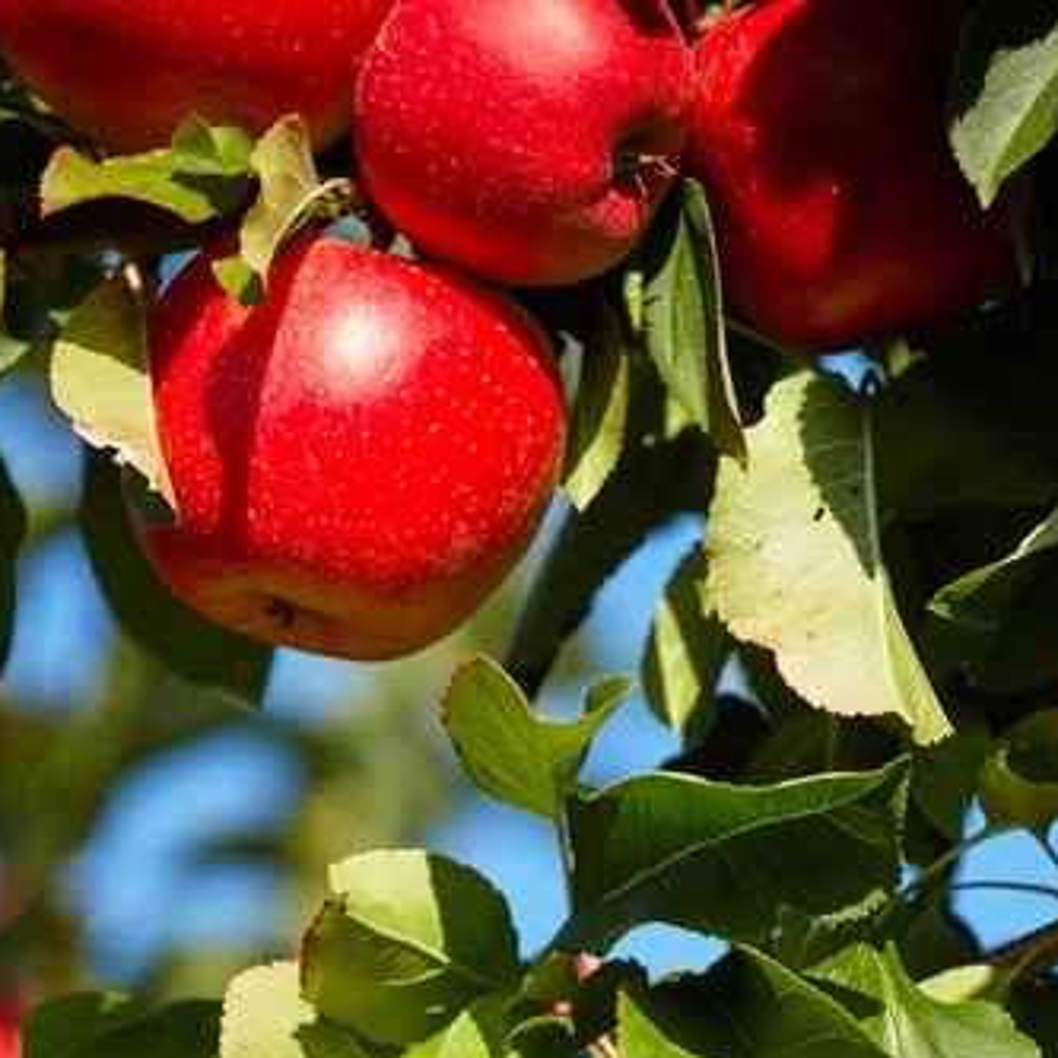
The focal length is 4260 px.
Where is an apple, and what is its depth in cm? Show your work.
Location: (351, 449)
Edge pixels: (138, 519), (560, 386)
Apparent size = sqrt((560 - 138)**2 + (519 - 386)**2) = 442 px
Real size ~ 8.3 cm
Depth = focal length * real size / apparent size = 4260 * 8.3 / 442 = 80.0 cm
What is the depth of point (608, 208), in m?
0.791
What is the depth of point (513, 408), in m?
0.804
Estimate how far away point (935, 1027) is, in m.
0.749
